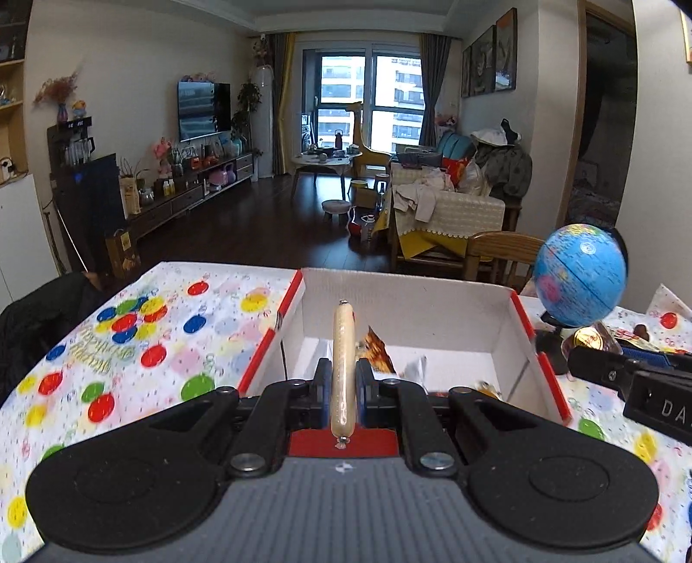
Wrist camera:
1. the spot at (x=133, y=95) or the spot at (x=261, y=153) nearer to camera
The spot at (x=133, y=95)
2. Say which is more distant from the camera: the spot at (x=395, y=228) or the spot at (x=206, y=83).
The spot at (x=206, y=83)
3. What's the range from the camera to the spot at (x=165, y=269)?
0.63 meters
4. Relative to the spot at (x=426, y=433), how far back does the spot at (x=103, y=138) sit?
1.86 meters
